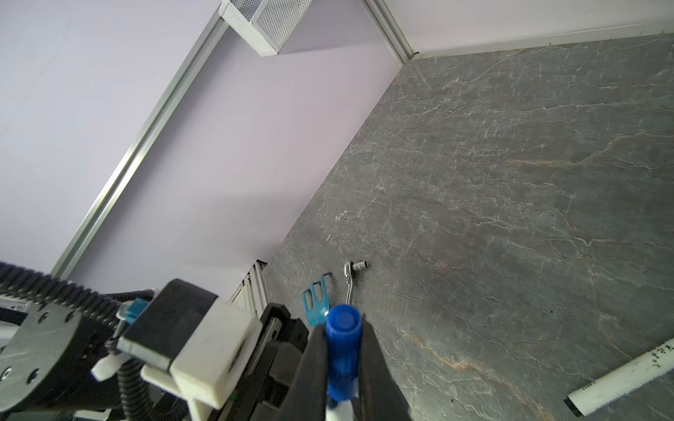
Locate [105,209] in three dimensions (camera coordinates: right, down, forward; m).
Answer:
(-0.503, 0.014, 0.503)

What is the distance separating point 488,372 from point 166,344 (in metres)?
0.30

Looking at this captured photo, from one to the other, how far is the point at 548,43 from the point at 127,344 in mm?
584

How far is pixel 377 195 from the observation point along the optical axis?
1.620ft

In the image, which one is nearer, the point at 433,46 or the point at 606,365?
the point at 606,365

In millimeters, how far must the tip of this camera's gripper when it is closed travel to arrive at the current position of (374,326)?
310

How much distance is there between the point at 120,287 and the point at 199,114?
1.495 feet

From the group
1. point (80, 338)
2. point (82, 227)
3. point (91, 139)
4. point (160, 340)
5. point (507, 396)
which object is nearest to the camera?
point (160, 340)

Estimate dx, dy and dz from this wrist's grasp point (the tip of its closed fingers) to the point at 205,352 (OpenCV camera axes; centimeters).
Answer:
(-5.4, 0.7, 0.1)

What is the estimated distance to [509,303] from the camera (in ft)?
0.88

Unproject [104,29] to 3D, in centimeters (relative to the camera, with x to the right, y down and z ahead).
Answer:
(-42.7, -29.0, 42.4)

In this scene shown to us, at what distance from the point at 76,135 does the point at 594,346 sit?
819mm

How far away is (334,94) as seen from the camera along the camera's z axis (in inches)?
25.18

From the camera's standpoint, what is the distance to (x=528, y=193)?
0.30 metres

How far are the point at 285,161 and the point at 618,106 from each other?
0.61 meters

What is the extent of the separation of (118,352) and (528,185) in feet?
1.34

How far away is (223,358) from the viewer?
0.313ft

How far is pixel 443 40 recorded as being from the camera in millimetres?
559

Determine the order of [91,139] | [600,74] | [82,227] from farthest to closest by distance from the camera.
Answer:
1. [82,227]
2. [91,139]
3. [600,74]

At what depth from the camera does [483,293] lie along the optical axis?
0.29 meters

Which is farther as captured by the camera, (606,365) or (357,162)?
(357,162)

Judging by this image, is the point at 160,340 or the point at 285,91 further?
the point at 285,91

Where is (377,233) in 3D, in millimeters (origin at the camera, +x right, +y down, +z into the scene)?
(69, 55, 448)

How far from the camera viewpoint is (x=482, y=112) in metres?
0.40

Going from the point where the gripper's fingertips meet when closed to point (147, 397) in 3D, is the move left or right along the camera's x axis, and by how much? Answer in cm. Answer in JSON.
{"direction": "left", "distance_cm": 10.2}

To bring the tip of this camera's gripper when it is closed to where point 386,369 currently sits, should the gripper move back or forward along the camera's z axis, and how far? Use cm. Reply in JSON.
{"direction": "back", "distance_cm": 2.6}

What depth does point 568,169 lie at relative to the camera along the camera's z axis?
11.19 inches
